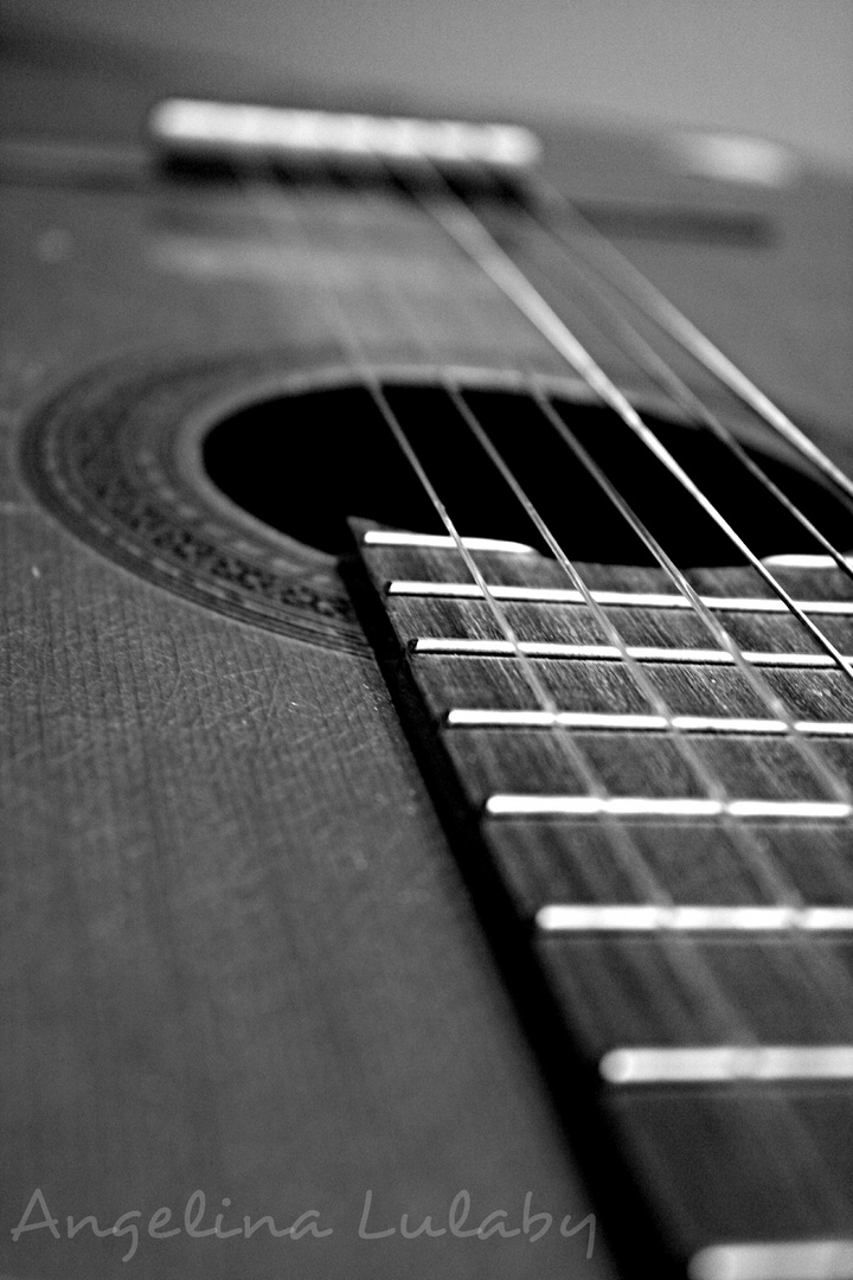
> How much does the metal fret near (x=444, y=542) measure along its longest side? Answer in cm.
1.9 cm
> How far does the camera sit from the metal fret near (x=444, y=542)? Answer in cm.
24.3 cm
